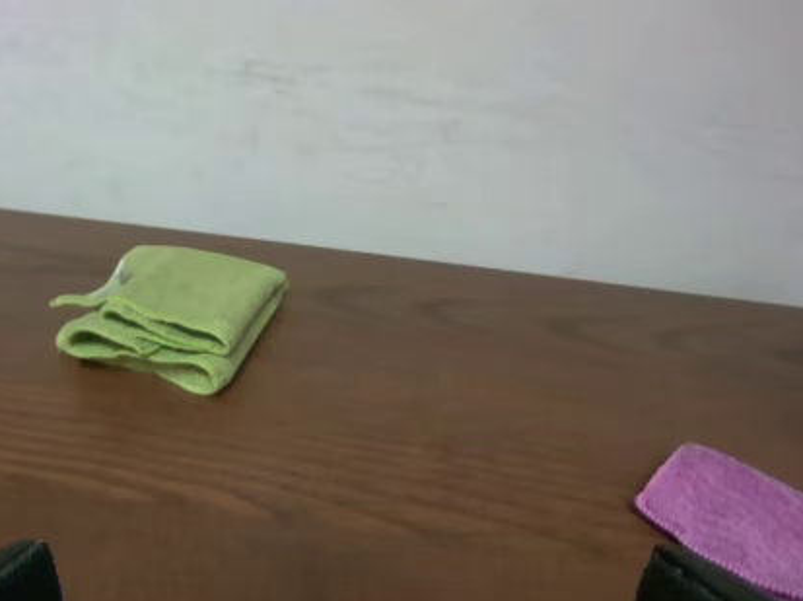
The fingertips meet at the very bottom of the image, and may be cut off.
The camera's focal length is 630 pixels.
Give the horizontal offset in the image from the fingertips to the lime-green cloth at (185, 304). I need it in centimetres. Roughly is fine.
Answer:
11 left
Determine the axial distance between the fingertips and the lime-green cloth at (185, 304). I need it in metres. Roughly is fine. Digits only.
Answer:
0.32
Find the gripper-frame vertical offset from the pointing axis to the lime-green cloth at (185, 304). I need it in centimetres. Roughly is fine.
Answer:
9 down
